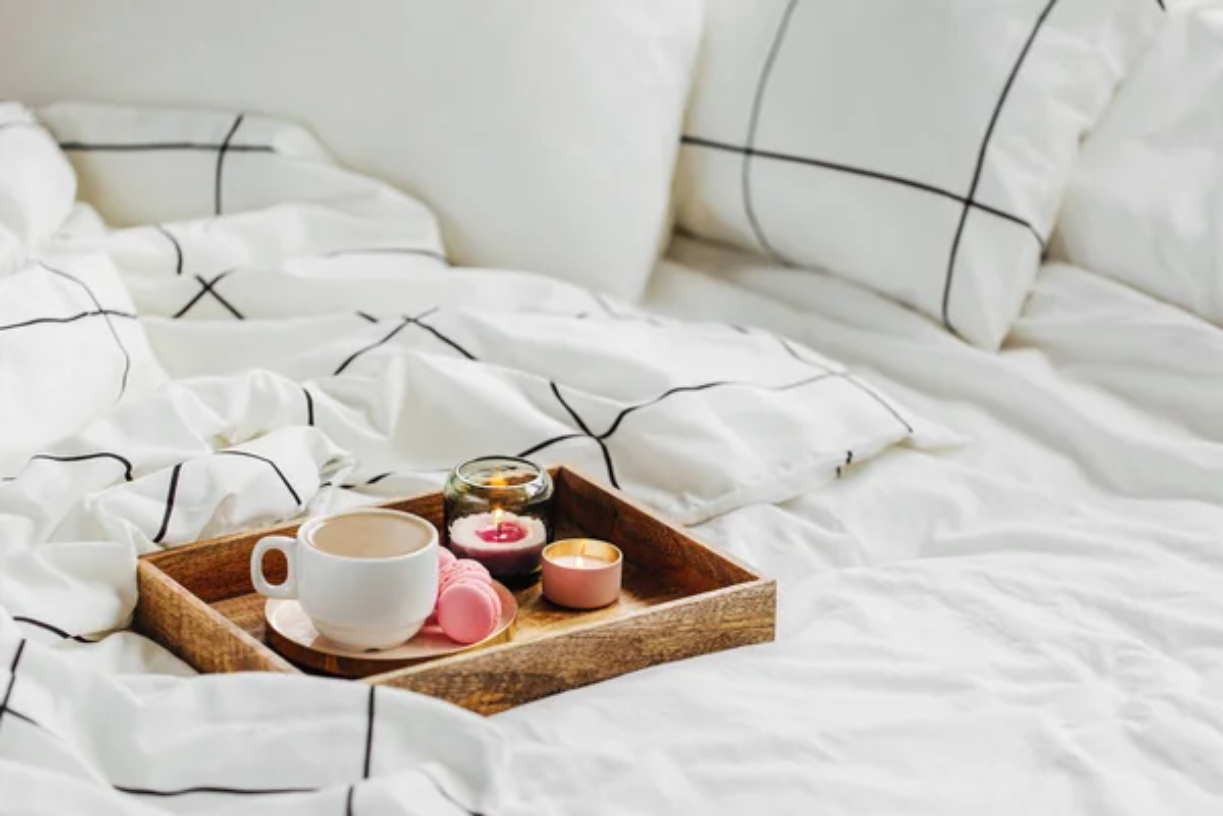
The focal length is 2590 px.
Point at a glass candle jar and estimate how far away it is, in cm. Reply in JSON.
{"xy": [500, 517], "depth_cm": 169.0}
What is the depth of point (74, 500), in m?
1.659
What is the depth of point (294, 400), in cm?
184.3
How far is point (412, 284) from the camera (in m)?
2.054
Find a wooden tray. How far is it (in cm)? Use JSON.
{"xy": [545, 633], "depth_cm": 160.3}
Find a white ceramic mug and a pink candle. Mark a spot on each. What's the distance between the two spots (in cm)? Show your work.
White ceramic mug: at (359, 574), depth: about 152.4 cm
Pink candle: at (500, 541), depth: about 168.1 cm
Offset in the image plane: about 7.7 cm
Depth offset = 168.1 - 152.4 = 15.7 cm
Straight-line distance = sqrt(offset in the image plane^2 + depth offset^2) = sqrt(7.7^2 + 15.7^2) = 17.5 cm
